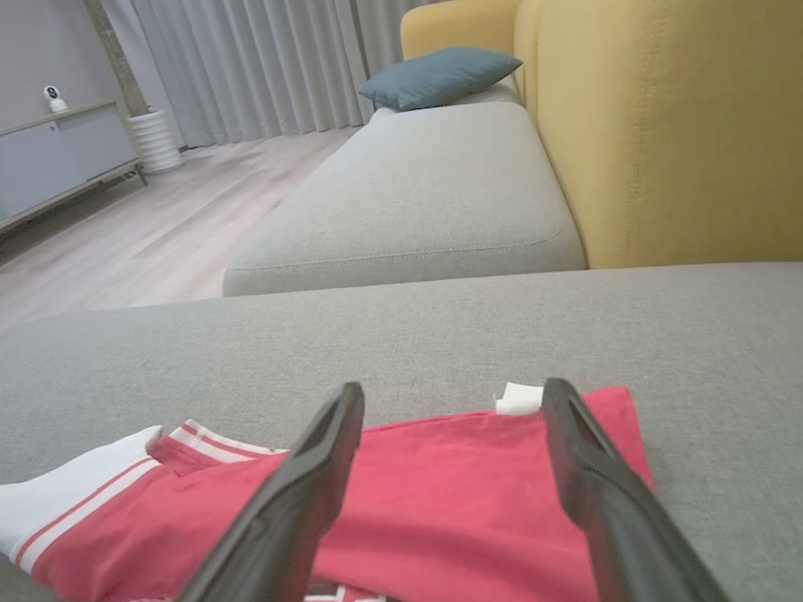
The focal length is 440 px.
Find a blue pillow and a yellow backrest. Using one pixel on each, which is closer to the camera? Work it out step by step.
Blue pillow: at (431, 80), depth ≈ 150.3 cm
Yellow backrest: at (724, 107), depth ≈ 43.5 cm
Comparison: 43.5 < 150.3
Answer: yellow backrest
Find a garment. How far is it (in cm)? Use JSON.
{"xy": [451, 541], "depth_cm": 18.2}
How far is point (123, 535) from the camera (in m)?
0.22
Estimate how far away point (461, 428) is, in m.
0.25
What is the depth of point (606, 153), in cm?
53.4
